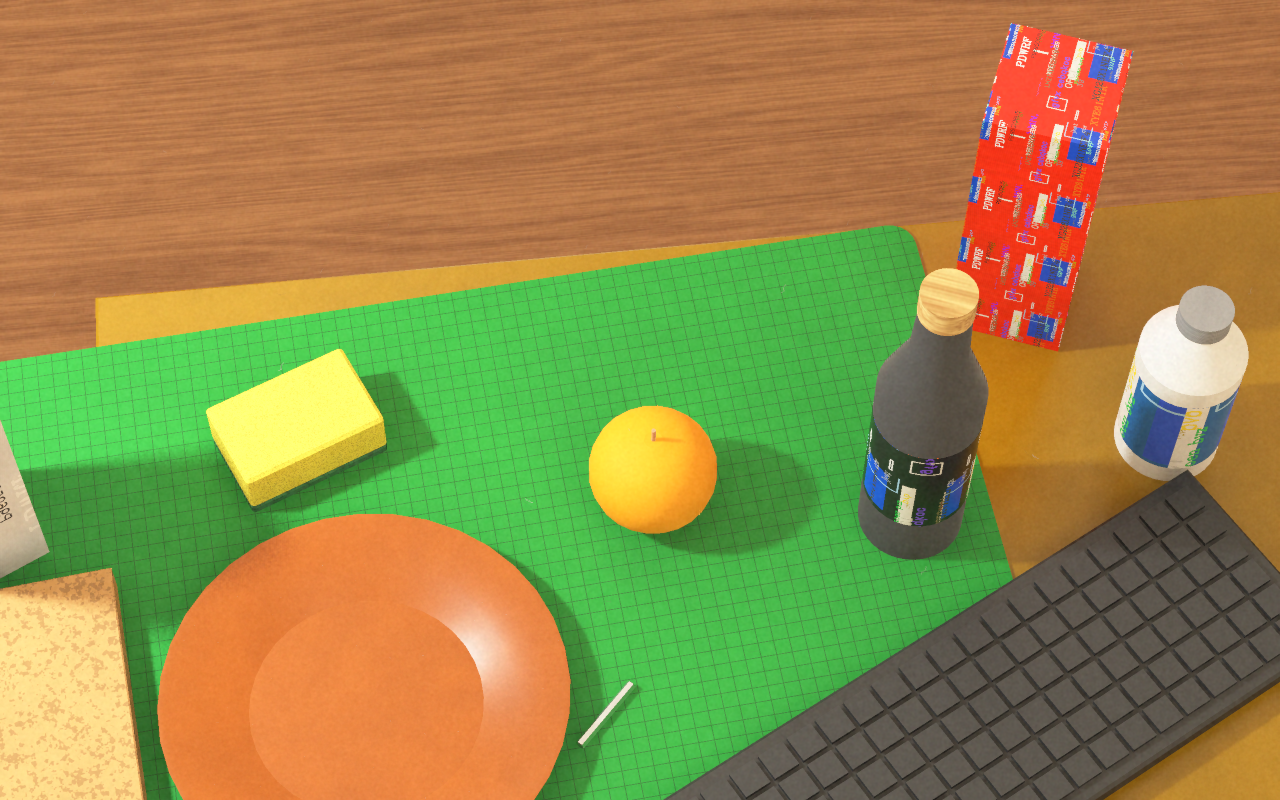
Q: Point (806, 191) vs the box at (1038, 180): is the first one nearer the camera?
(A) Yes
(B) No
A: (B)
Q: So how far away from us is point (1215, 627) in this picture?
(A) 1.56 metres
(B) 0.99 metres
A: (A)
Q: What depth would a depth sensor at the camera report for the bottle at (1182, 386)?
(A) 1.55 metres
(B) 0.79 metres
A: (A)
